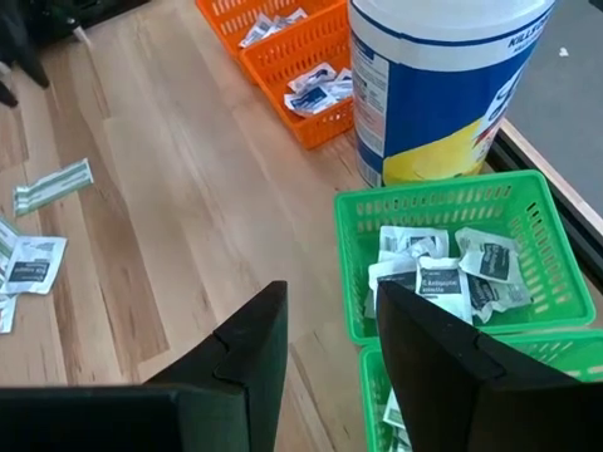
<question>Tell me the sideways offset of the green-and-white strip at [72, 177] relative to the end effector.
(A) left: 249 millimeters (B) right: 249 millimeters</question>
<answer>(A)</answer>
<question>What's the sideways correction so the jaws line up with the white printed packet at [38, 251]?
(A) right: 261 millimeters (B) left: 261 millimeters</question>
<answer>(B)</answer>
<question>Given the gripper's current pointing direction, how far ahead of the fingertips is the white printed packet at [38, 251]?
(A) 256 millimeters (B) 402 millimeters (C) 163 millimeters</question>
<answer>(A)</answer>
<question>Hey, is the orange bin at [312, 43] within 200 millimeters of your fingertips right now?
(A) No (B) Yes</question>
<answer>(A)</answer>
<question>How far ahead of your fingertips is the green-and-white strip at [72, 177], counting only the way the gripper faces?
(A) 180 millimeters (B) 317 millimeters</question>
<answer>(B)</answer>
